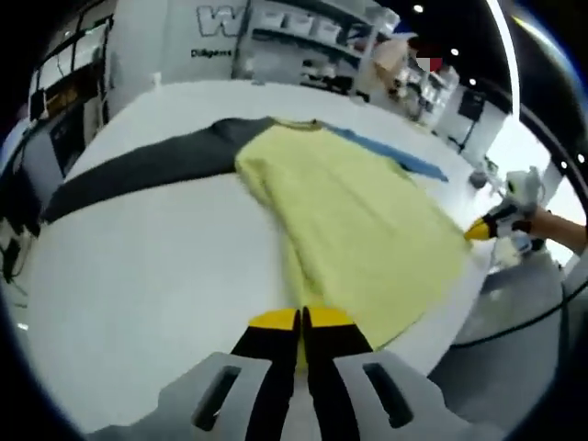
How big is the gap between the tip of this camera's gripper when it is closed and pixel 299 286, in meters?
0.027

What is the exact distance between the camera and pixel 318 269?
161 millimetres

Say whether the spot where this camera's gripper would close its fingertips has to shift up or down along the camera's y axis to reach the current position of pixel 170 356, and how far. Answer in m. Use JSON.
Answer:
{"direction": "down", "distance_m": 0.042}

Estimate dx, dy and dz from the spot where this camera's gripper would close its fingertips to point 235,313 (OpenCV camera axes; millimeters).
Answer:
(-43, 17, 2)

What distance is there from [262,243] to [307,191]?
0.096 m

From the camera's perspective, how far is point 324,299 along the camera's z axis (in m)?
0.145

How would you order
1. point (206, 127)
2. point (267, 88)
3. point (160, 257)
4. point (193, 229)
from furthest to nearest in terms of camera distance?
1. point (267, 88)
2. point (206, 127)
3. point (193, 229)
4. point (160, 257)

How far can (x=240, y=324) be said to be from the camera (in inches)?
4.78

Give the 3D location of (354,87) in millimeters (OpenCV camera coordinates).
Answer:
(769, -1823, 2151)

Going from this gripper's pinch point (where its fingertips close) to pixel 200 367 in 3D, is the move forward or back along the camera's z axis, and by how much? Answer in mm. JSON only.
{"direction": "back", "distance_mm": 74}

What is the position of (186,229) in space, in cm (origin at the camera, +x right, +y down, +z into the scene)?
(-10.5, 0.8, 16.2)

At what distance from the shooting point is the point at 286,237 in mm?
183

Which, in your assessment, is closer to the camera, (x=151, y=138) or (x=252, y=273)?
(x=252, y=273)

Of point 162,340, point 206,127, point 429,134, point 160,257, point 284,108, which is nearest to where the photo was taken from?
point 162,340

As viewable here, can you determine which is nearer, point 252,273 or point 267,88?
point 252,273

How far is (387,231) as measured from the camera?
0.746 feet

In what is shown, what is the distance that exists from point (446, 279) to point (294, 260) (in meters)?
0.207

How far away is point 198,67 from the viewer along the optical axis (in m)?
1.627

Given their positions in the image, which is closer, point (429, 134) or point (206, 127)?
point (206, 127)

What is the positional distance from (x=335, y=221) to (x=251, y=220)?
9.1 centimetres

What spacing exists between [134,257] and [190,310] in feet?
0.243

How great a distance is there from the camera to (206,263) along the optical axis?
0.481 ft

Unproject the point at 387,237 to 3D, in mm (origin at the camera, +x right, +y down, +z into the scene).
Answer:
(108, 20, 219)

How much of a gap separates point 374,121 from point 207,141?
72.3 centimetres

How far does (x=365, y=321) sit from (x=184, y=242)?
0.558 ft

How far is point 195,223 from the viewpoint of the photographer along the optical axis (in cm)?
17.0

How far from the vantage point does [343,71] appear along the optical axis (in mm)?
2390
